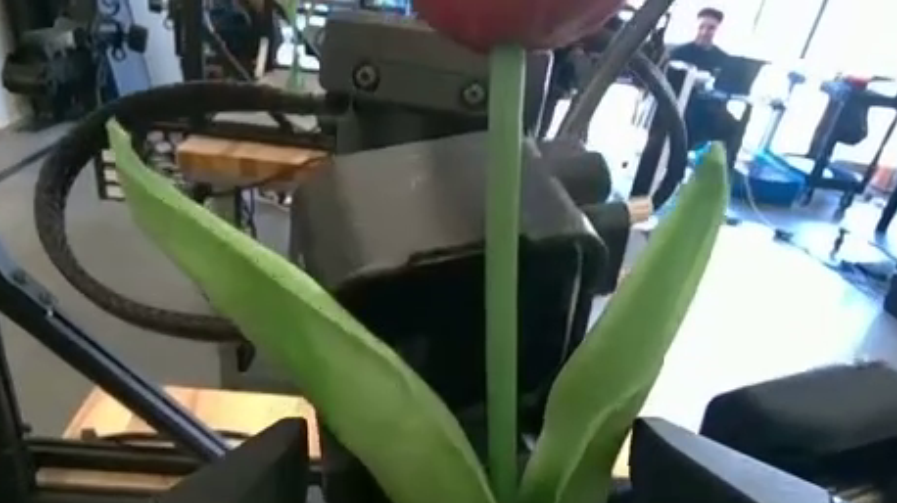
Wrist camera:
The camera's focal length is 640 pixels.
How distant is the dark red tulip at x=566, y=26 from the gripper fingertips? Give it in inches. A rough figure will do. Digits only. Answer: 3
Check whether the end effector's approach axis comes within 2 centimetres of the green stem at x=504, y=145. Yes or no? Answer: No
